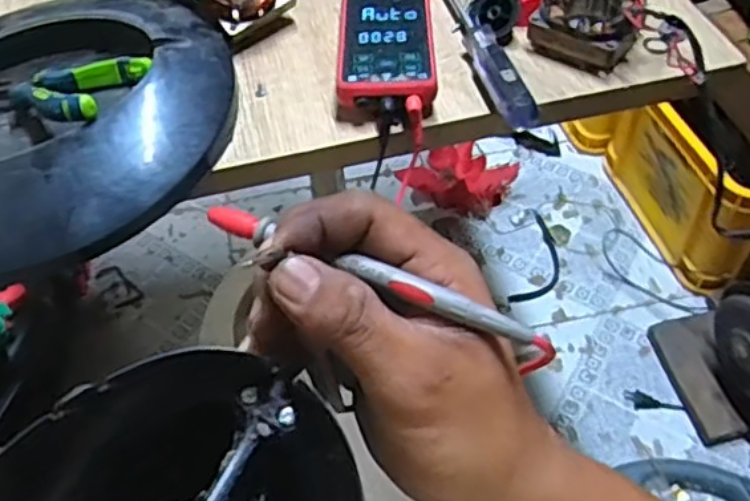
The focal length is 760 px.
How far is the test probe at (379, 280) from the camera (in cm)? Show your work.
Edge pixels: (223, 206), (551, 363)
Physical size ≈ 13.8 cm
Apparent size = sqrt((551 - 223)^2 + (363 - 206)^2) = 364 px
Distance = focal length * physical size / apparent size = 760 * 13.8 / 364 = 28.8 cm
